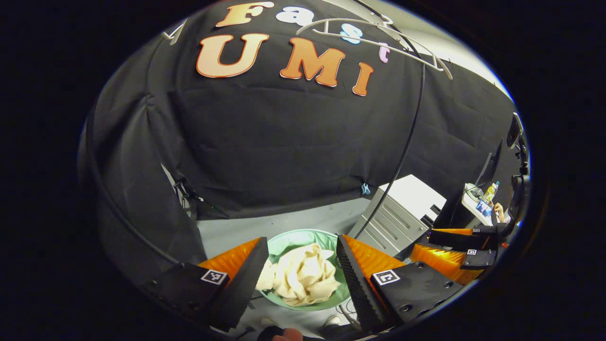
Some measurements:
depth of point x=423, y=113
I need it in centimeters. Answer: 71.2 centimeters
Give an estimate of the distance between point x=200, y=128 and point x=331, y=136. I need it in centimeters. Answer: 71.4 centimeters
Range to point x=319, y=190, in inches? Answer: 42.5 inches
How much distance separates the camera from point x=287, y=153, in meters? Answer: 0.822 meters
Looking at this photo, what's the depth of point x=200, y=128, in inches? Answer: 22.7 inches
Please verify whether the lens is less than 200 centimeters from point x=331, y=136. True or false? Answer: true
